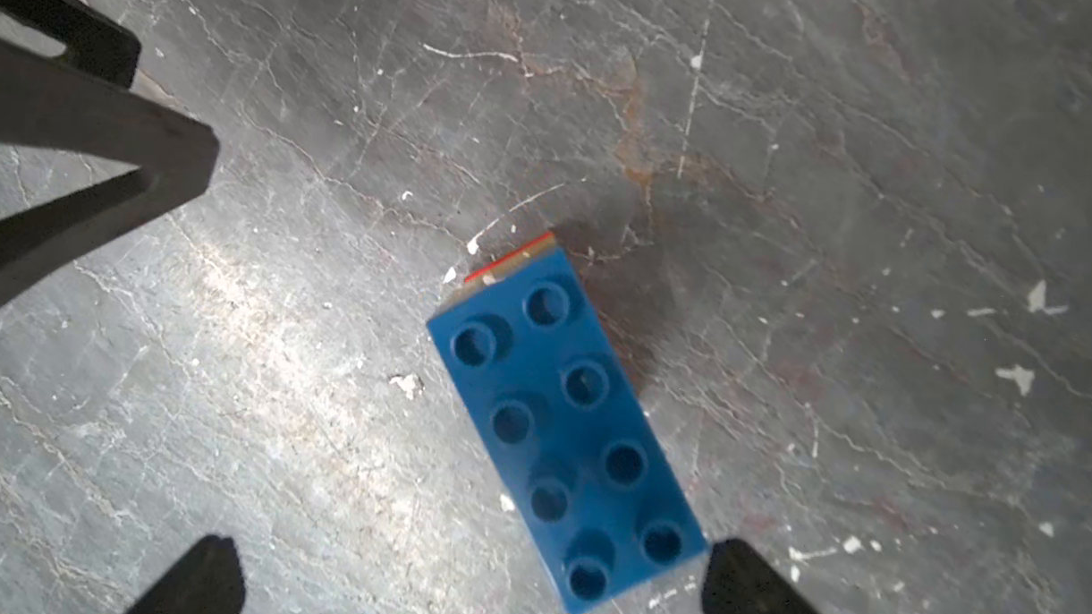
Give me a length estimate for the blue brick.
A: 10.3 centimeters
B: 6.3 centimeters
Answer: B
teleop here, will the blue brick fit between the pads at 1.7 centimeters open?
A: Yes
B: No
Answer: B
